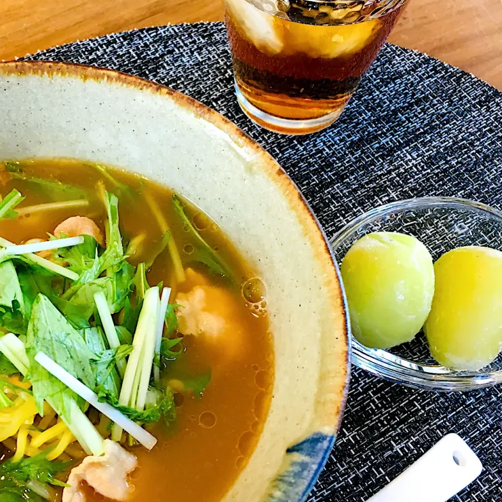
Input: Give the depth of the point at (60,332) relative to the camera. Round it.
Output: Approximately 27 cm.
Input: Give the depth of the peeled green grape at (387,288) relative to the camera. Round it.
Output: Approximately 30 cm.
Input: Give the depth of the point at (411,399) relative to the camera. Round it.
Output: Approximately 31 cm.
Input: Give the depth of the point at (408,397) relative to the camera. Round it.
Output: Approximately 31 cm.
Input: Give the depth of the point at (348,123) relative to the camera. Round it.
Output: Approximately 37 cm.
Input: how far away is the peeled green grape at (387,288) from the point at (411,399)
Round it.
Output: Approximately 4 cm.
